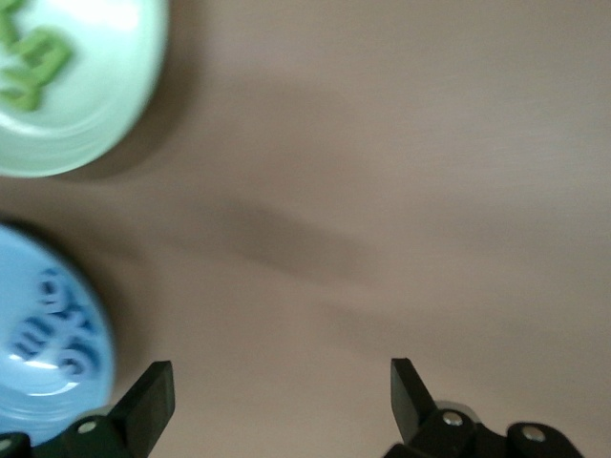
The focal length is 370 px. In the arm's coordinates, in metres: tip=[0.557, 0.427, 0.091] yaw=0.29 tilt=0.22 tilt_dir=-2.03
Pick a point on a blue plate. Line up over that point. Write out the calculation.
Blue plate: at (55, 339)
Spot straight below the gripper: (311, 278)
Offset right in the image ~ -0.186 m
Offset up in the image ~ -0.048 m
Image right, in the arm's axes = (cos(yaw), sin(yaw)) = (cos(0.29), sin(0.29)) = (0.958, 0.286)
Image up, in the arm's axes = (-sin(yaw), cos(yaw)) = (-0.286, 0.958)
Move = offset right * image right + offset up * image up = -0.186 * (0.958, 0.286) + (-0.048) * (-0.286, 0.958) = (-0.164, -0.099) m
Target = tip + move = (0.557, 0.427) + (-0.164, -0.099) = (0.393, 0.328) m
Distance to move = sqrt((-0.164)**2 + (-0.099)**2) = 0.192 m
Lined up before moving (within 0.02 m)? 0.192 >= 0.02, so no
